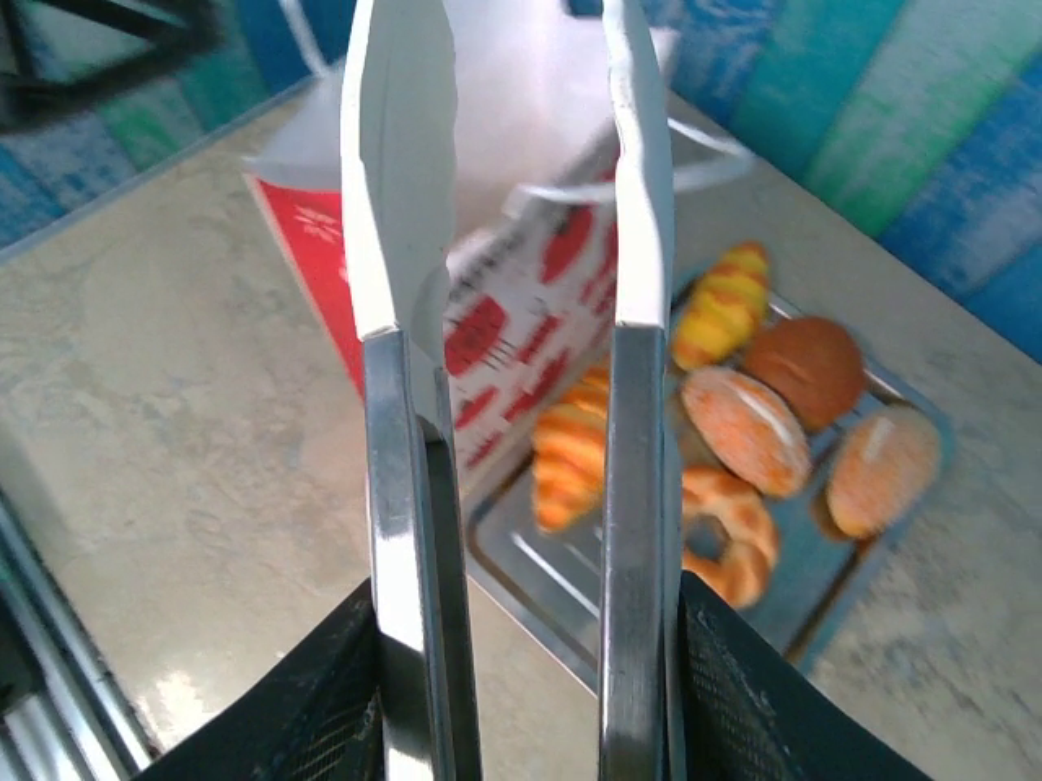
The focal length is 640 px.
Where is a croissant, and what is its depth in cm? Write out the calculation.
Position in the image: (725, 313)
Endpoints: (678, 363), (766, 261)
Apparent span = sqrt((766 - 678)**2 + (363 - 261)**2) = 135 px
Real span ~ 11.4 cm
Depth = focal length * real span / apparent span = 640 * 11.4 / 135 = 54.0 cm
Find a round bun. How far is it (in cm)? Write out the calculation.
Position in the image: (805, 358)
Endpoints: (770, 327), (853, 405)
Apparent span = sqrt((853 - 770)**2 + (405 - 327)**2) = 114 px
Real span ~ 8.6 cm
Depth = focal length * real span / apparent span = 640 * 8.6 / 114 = 48.3 cm
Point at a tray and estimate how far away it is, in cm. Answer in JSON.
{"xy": [541, 576], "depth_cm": 46.4}
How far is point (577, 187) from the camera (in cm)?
29.9
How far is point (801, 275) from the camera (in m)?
0.578
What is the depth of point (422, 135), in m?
0.108
